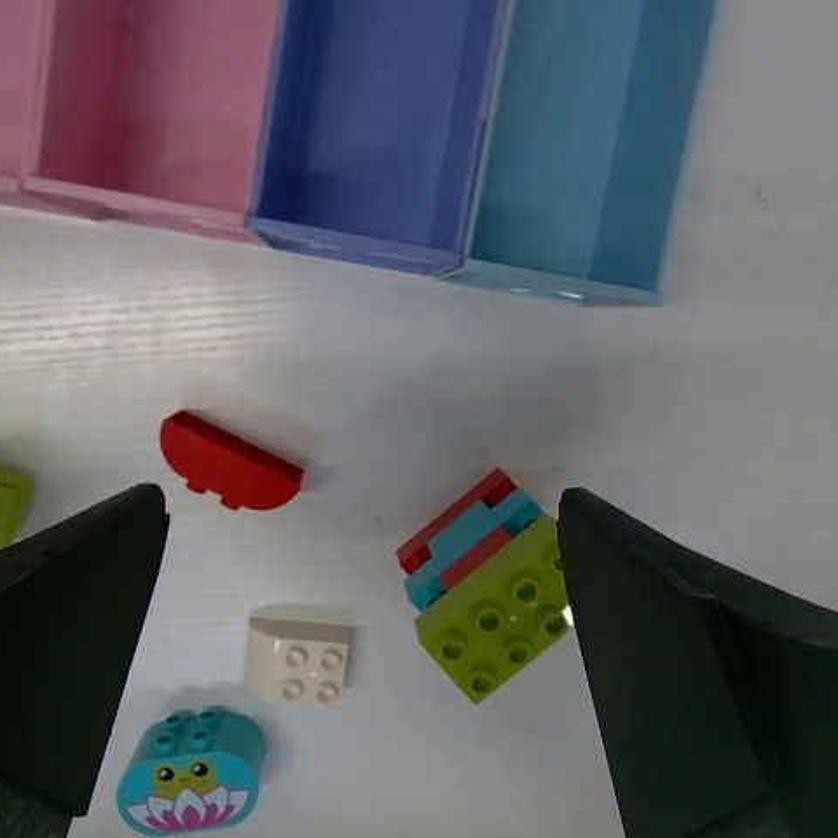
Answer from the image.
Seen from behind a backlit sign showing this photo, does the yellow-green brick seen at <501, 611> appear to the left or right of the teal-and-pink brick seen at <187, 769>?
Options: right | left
left
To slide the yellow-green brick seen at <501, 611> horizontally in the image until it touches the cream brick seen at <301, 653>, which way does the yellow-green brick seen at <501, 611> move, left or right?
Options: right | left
left
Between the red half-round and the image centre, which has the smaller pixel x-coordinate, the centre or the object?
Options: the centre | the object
the object
